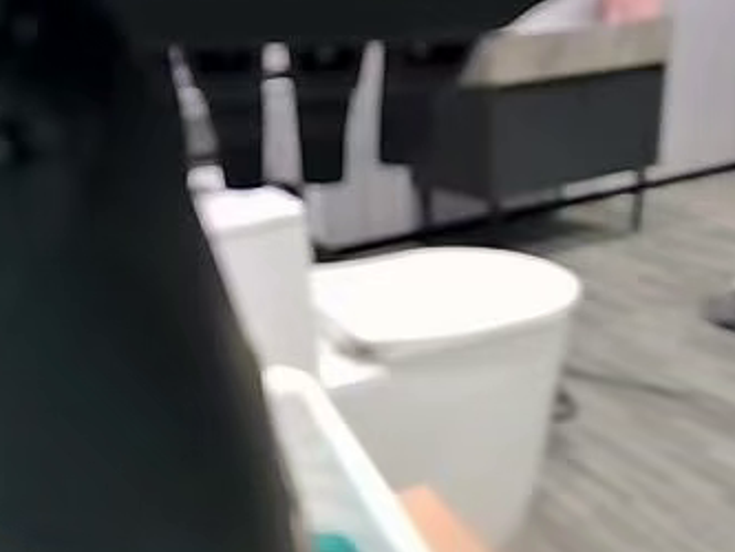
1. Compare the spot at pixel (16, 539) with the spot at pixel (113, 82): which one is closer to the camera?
Should be the spot at pixel (113, 82).
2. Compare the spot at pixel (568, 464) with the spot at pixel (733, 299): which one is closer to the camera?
Should be the spot at pixel (568, 464).
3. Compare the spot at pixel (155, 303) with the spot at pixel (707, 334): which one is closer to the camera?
Should be the spot at pixel (155, 303).
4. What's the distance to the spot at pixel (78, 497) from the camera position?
About 0.08 m.
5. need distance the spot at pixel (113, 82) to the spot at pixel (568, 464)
About 1.16 m apart.
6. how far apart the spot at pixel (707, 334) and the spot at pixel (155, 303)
About 1.53 m, straight-line.
